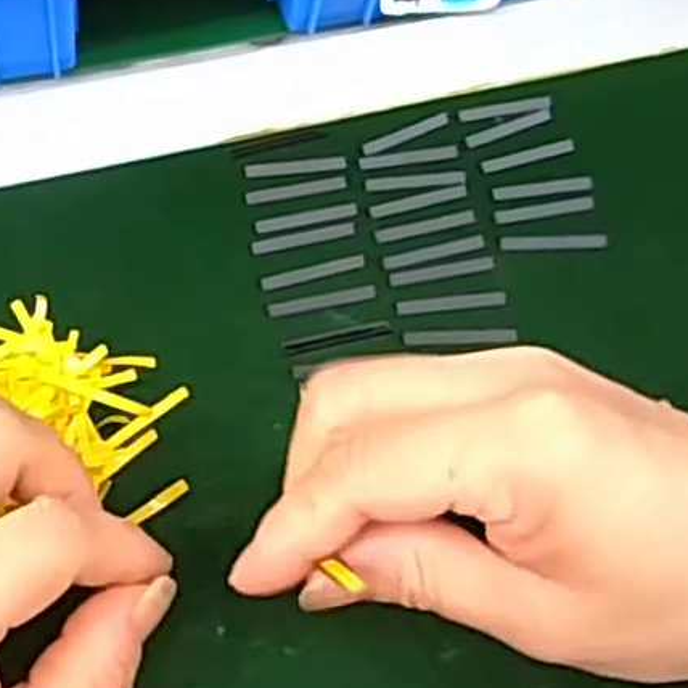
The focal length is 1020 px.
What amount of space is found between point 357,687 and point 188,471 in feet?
0.234

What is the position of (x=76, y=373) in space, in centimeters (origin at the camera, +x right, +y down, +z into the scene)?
(-8.1, 0.9, 30.6)

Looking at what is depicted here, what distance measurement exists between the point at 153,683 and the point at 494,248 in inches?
6.89

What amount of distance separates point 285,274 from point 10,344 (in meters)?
0.092

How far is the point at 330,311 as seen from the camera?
0.336 meters

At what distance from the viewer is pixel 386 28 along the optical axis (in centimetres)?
39.7

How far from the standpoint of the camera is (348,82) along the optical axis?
0.381 meters

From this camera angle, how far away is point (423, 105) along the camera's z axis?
38.3 centimetres

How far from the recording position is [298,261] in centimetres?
34.2

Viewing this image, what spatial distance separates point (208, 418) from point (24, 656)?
9.5cm

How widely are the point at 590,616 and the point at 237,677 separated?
3.89 inches

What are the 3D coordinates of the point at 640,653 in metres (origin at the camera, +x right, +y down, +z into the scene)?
(0.058, 0.061, 0.236)

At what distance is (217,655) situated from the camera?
0.937 feet

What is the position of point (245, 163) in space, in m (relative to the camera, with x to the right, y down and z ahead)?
(-0.035, -0.064, 0.355)

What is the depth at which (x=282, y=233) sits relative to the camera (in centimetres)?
34.5

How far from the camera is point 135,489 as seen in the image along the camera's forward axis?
0.298 metres

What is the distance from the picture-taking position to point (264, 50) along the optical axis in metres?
0.388

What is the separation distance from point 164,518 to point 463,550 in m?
0.094
